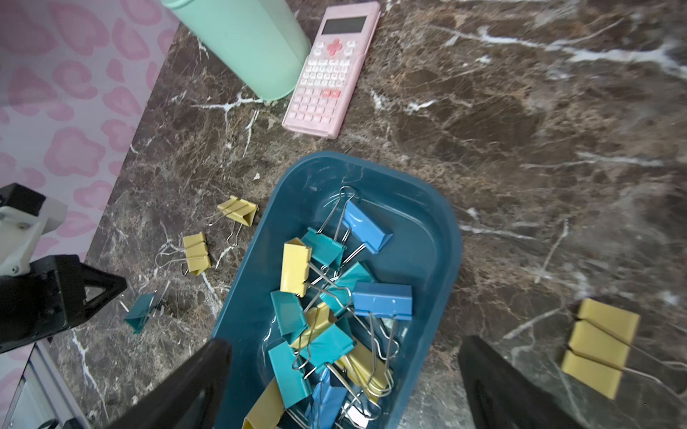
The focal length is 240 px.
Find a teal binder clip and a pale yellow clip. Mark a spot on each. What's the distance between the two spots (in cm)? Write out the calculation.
Teal binder clip: pixel (294, 386), depth ≈ 23.0 cm
Pale yellow clip: pixel (194, 242), depth ≈ 33.7 cm
Difference across the image ≈ 19.9 cm
Depth difference = 33.7 - 23.0 = 10.7 cm
Distance = sqrt(difference across the image^2 + depth difference^2) = sqrt(19.9^2 + 10.7^2) = 22.6 cm
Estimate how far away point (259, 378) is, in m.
0.257
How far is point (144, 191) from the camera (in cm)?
44.1
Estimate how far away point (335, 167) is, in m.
0.224
